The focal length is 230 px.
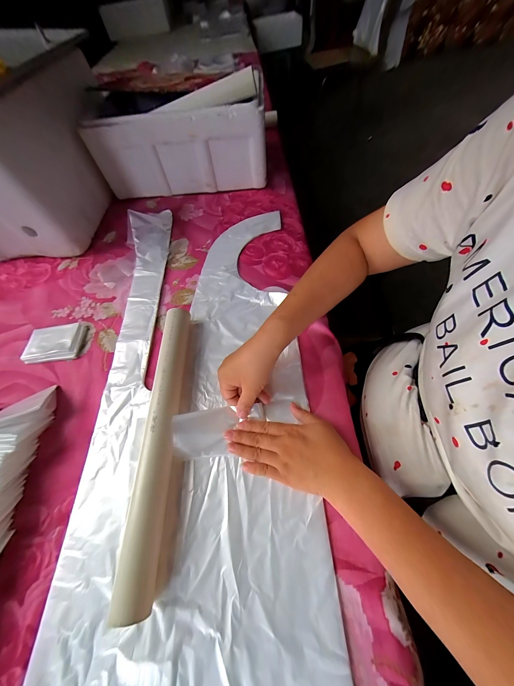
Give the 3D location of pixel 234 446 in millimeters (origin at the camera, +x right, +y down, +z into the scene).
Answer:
(-30, 135, 303)

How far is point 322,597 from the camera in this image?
23.4 cm

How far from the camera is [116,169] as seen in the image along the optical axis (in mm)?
534

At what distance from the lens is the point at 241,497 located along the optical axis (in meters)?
0.28

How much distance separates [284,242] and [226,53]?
1752 millimetres

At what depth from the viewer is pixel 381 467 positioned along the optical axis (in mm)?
305

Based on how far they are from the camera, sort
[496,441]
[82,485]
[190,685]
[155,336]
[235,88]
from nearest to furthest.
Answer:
[496,441] < [190,685] < [82,485] < [155,336] < [235,88]

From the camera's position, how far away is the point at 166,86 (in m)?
0.49

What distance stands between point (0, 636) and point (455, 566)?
0.45 metres

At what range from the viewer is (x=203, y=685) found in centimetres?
21.3

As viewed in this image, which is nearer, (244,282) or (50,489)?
(50,489)

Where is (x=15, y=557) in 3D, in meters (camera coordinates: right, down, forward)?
(-0.280, 0.249, 0.270)

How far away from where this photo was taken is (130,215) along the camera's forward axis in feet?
1.46

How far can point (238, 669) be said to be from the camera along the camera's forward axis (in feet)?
0.71

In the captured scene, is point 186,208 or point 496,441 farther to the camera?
point 186,208

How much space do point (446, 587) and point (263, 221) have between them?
0.59m

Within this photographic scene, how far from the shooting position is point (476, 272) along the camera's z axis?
19.9 cm

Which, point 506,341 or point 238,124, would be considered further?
point 238,124

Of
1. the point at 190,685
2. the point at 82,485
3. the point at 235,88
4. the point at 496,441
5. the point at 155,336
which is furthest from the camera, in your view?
the point at 235,88

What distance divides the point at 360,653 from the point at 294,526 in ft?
0.36

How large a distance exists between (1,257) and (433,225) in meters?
0.78

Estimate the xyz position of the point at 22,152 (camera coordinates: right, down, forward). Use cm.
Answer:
(-39.1, -31.7, 38.6)

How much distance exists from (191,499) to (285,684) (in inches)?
6.91
